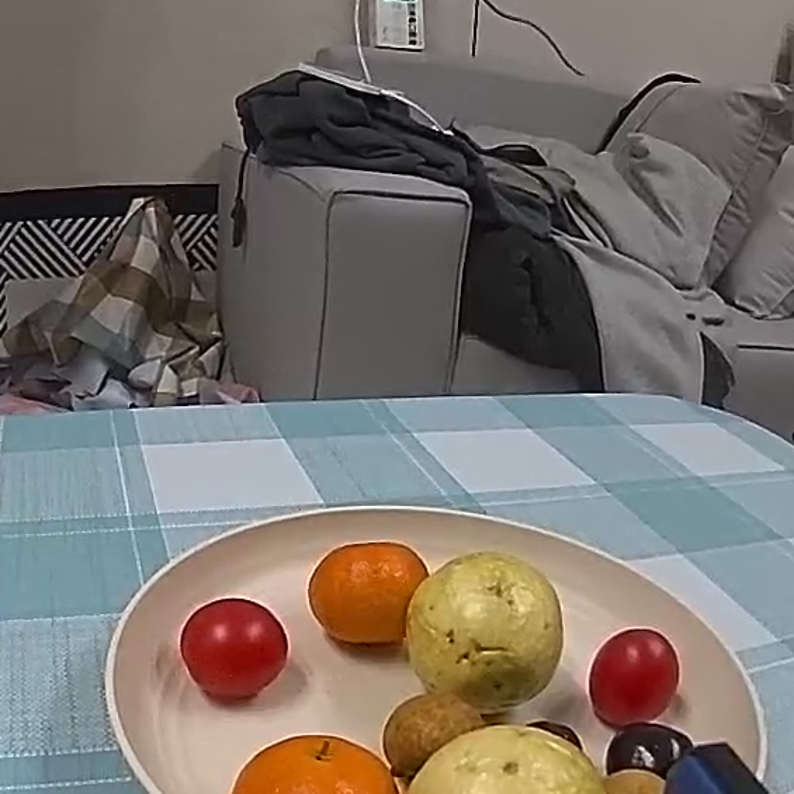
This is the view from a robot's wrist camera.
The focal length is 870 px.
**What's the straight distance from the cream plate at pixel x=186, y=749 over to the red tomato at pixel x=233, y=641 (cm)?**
3 cm

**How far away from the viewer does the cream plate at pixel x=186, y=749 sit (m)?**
0.24 m

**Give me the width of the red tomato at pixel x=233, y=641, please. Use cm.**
3 cm

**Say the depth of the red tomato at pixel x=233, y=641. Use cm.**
25 cm

